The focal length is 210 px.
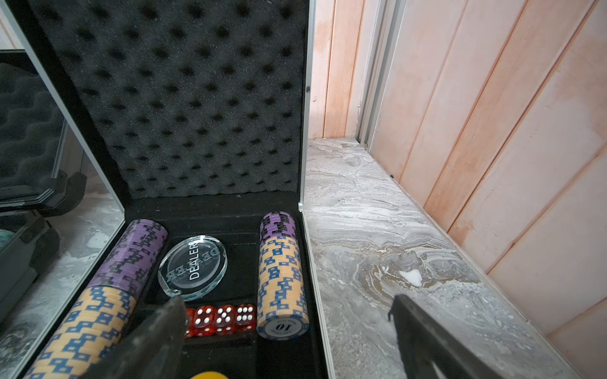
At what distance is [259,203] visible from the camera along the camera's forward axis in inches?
9.70

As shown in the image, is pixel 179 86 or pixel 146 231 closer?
pixel 179 86

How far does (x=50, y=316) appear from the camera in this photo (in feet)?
0.63

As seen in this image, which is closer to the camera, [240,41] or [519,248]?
[240,41]

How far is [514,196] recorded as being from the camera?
0.25m

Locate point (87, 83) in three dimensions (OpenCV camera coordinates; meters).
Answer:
(-0.170, -0.081, 0.177)

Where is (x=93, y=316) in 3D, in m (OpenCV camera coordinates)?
(-0.140, 0.085, 0.150)

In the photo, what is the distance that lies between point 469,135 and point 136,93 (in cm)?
40.7

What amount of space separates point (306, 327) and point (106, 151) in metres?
0.24

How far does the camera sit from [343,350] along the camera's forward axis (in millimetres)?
173

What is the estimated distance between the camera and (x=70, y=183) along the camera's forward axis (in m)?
0.26

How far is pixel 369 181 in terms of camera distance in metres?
0.36

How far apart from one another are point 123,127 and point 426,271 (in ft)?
1.10

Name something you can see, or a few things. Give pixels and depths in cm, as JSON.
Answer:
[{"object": "smaller silver case", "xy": [184, 98], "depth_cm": 19.0}]

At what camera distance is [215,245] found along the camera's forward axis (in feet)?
0.74

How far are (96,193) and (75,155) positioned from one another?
7.6 centimetres

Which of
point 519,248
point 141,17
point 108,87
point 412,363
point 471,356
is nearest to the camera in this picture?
point 471,356

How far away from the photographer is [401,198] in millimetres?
324
